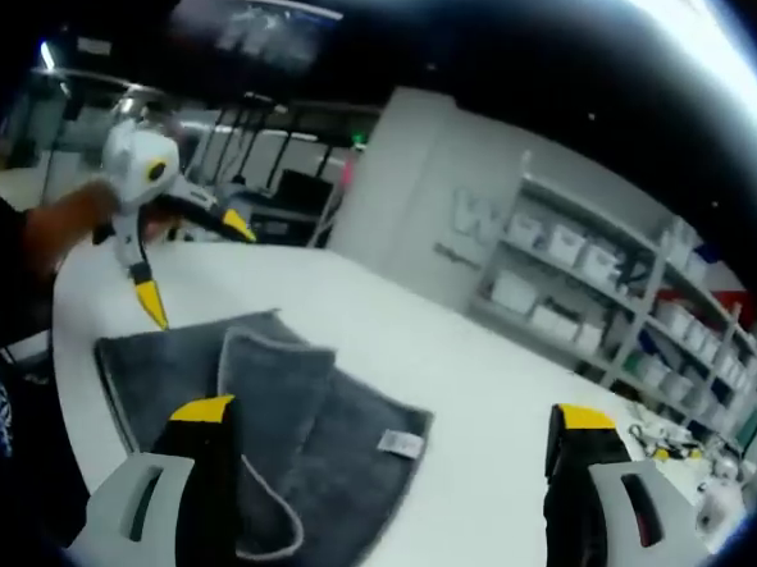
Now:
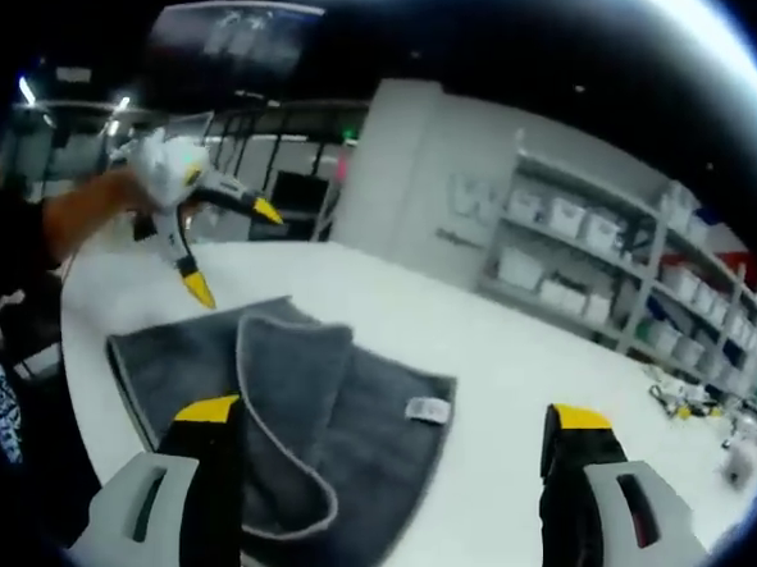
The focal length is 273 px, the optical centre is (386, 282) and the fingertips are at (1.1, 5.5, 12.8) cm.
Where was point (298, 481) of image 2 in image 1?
[268, 507]
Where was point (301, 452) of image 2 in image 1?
[274, 478]
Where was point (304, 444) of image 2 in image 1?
[278, 470]
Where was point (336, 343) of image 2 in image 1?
[318, 367]
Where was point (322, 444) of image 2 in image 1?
[296, 470]
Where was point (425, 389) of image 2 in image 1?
[401, 423]
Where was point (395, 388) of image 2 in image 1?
[372, 419]
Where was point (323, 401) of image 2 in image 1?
[300, 427]
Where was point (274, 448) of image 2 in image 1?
[247, 473]
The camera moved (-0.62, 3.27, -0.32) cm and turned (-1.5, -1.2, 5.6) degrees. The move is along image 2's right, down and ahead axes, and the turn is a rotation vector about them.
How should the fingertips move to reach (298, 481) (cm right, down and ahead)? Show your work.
Same point in image 1: (268, 507)
Lens distortion: too large to triangulate
Depth ≈ 14.3 cm
Right of the camera ≈ -6.0 cm
Down from the camera ≈ 13.7 cm
From the fingertips = (right, down, depth) - fingertips = (-6.0, 13.7, 14.3) - (1.1, 5.5, 12.8) = (-7.1, 8.2, 1.5) cm
Between the fingers? no
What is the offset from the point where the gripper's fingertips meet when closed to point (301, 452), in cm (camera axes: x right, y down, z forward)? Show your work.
Same point in image 1: (274, 478)
Lens distortion: too large to triangulate
Depth ≈ 18.2 cm
Right of the camera ≈ -6.9 cm
Down from the camera ≈ 13.8 cm
From the fingertips = (right, down, depth) - fingertips = (-6.9, 13.8, 18.2) - (1.1, 5.5, 12.8) = (-8.0, 8.3, 5.4) cm
Between the fingers? no
